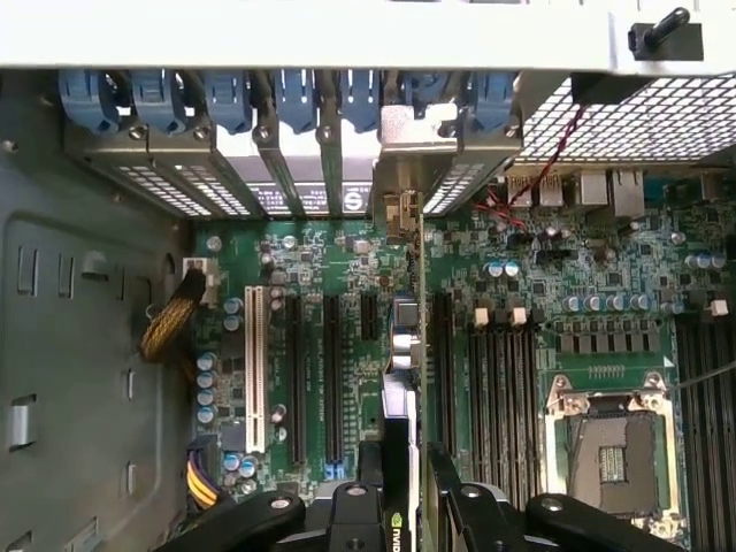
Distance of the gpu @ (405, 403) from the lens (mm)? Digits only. 128
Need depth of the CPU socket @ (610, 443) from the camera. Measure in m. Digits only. 0.254
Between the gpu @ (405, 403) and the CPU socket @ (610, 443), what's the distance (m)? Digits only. 0.188
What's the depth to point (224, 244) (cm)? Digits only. 25.4
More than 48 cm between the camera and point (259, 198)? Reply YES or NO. NO.
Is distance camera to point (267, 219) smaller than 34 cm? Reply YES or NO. YES.
